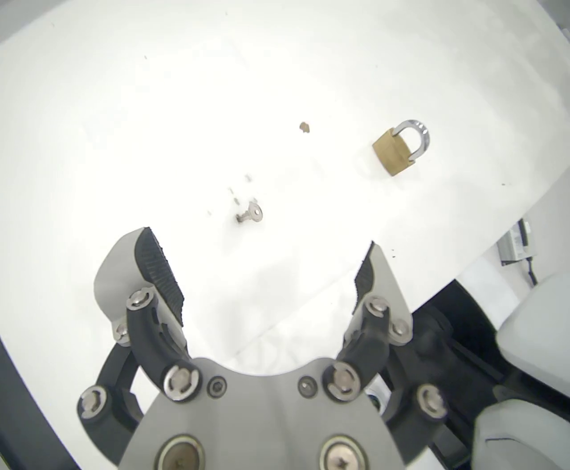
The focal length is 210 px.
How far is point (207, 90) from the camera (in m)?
0.240
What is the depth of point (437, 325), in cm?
57.4
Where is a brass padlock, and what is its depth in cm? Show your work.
Location: (390, 147)
Edges: (380, 160), (427, 129)
Span in pixels = √((427 − 380)² + (160 − 129)²) = 56 px
Physical span ≈ 5.8 cm
Distance from the camera = focal length × physical span ÷ span in pixels = 210 × 5.8 ÷ 56 = 21.8 cm
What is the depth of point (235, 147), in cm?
23.5
